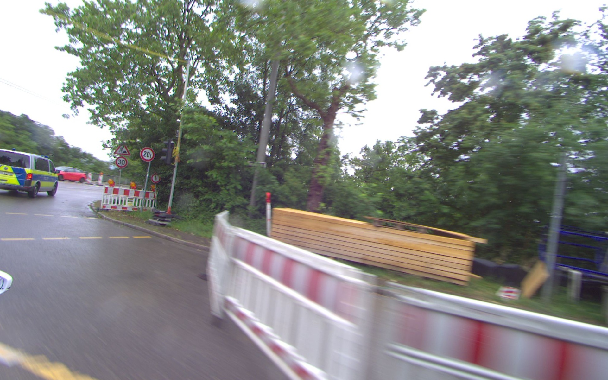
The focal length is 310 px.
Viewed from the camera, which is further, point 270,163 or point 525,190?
point 270,163

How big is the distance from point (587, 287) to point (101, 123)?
2023 centimetres

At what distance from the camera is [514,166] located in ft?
26.3

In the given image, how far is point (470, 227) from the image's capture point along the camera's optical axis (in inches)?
384

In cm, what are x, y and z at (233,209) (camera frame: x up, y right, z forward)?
(-41, -265, 1160)

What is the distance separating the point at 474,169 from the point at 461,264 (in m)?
3.79

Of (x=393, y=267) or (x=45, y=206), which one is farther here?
(x=45, y=206)

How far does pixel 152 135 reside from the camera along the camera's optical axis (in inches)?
516

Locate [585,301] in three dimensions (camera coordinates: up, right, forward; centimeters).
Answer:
(-221, 624, 696)

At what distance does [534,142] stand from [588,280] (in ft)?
10.9

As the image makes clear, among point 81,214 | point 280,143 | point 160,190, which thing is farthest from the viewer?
point 280,143

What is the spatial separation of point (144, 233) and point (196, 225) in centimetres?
173

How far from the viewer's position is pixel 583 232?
299 inches

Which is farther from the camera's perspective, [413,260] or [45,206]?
[45,206]

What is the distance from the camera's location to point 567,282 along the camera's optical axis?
758cm

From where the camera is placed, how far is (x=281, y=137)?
16500 millimetres

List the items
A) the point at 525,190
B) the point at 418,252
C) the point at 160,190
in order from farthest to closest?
1. the point at 160,190
2. the point at 525,190
3. the point at 418,252

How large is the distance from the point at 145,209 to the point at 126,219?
784 millimetres

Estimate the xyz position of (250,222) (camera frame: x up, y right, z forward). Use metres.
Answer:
(-0.79, -1.90, 10.74)

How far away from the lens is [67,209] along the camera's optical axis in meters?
13.2

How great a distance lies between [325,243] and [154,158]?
9.37 meters

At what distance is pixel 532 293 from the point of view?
21.7 ft

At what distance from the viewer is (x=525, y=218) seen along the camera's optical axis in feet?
29.6
